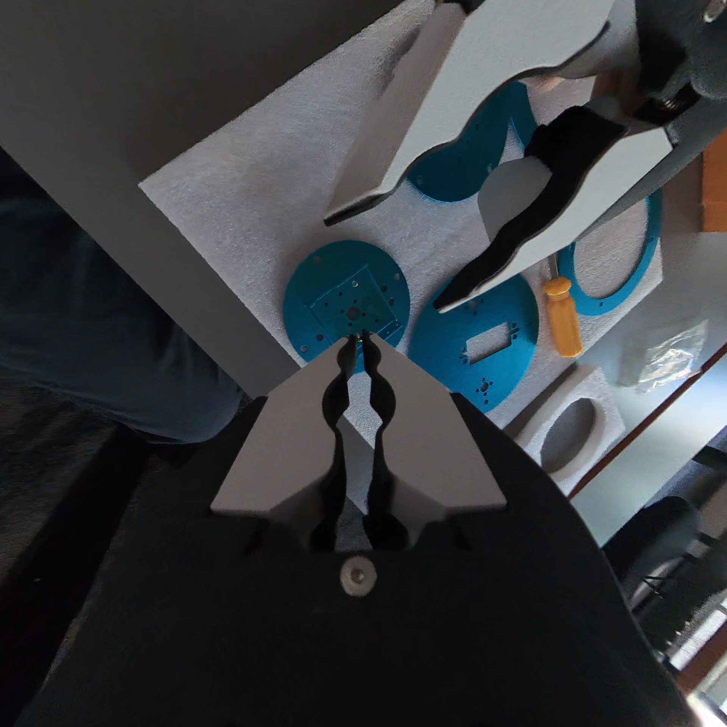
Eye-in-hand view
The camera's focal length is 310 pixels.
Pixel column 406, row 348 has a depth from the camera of 21.0 centimetres.
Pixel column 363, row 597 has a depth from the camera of 4.8 centimetres.
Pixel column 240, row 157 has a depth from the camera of 14.3 centimetres.
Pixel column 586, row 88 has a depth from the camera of 19.9 centimetres.
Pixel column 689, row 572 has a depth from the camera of 89.8 centimetres.
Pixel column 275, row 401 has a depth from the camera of 9.3 centimetres.
